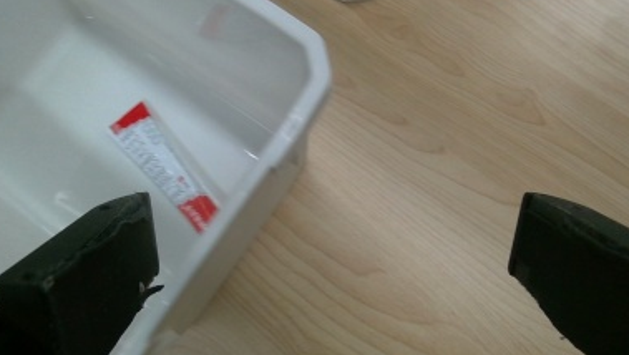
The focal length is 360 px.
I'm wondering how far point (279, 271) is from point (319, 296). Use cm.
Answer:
Best guess: 3.1 centimetres.
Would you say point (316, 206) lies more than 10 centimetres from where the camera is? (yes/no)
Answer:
yes
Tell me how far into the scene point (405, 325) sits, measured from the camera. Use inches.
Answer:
The camera is 9.3 inches from point (405, 325).
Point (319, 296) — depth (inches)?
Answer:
About 9.4 inches.
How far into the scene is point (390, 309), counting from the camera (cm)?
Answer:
The depth is 23.8 centimetres.
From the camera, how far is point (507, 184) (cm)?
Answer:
It's about 25.5 centimetres away.
